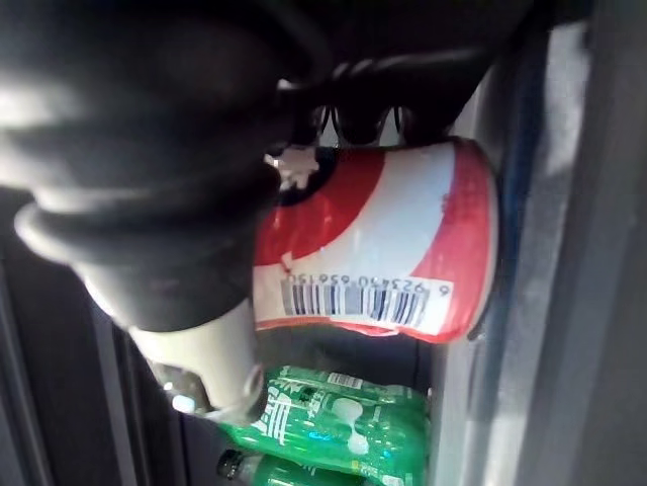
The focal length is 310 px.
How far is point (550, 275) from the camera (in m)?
0.06
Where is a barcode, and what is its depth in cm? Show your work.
Location: (400, 308)
Edge pixels: (282, 298), (423, 308)
Size in the image = sqrt((423 - 282)^2 + (308 - 298)^2) = 141 px
Real size ≈ 3.9 cm
Depth = focal length * real size / size in the image = 310 * 3.9 / 141 = 8.6 cm
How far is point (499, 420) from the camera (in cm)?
8.3
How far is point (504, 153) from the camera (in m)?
0.08
